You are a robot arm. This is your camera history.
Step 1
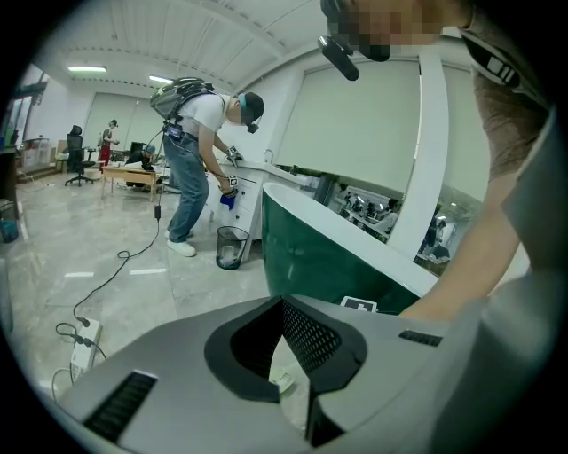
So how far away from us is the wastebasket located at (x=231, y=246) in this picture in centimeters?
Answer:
~92.7 cm
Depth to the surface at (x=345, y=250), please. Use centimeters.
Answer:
~33.4 cm
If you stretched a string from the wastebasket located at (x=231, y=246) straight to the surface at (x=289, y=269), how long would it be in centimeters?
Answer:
~62.3 cm
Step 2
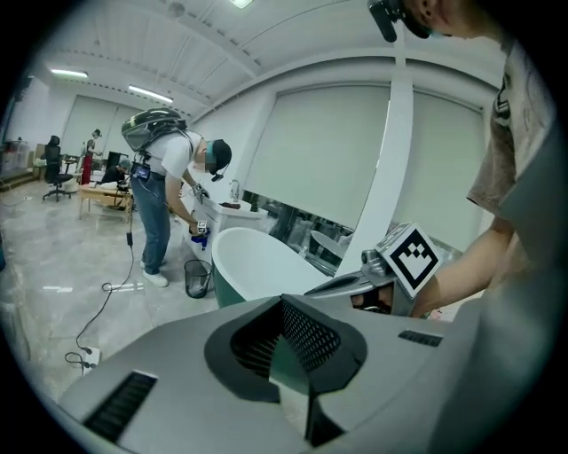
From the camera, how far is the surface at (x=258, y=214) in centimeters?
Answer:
~126.3 cm
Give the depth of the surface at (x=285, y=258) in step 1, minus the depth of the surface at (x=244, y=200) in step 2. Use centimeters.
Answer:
-149.9 cm
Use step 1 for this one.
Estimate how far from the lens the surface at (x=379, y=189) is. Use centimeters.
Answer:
~103.6 cm
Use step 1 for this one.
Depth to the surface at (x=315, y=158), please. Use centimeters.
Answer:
~133.2 cm
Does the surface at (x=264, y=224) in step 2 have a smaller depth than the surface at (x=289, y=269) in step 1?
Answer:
no
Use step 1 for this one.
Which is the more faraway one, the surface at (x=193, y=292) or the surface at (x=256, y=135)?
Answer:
the surface at (x=256, y=135)
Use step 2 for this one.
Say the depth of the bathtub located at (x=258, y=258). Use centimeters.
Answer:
~105.8 cm
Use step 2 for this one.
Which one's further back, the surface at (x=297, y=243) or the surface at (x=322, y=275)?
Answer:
the surface at (x=297, y=243)
